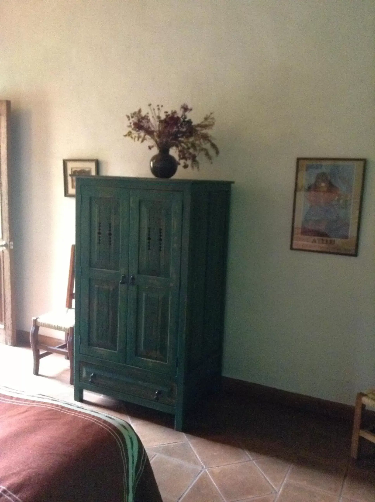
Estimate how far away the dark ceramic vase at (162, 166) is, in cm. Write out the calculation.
Edge pixels: (149, 164), (178, 164)
Actual span ≈ 19.2 cm
Span in pixels = 178 − 149 = 29 px
Focal length ≈ 450 px
Depth = focal length × actual span ÷ span in pixels = 450 × 19.2 ÷ 29 = 297.9 cm
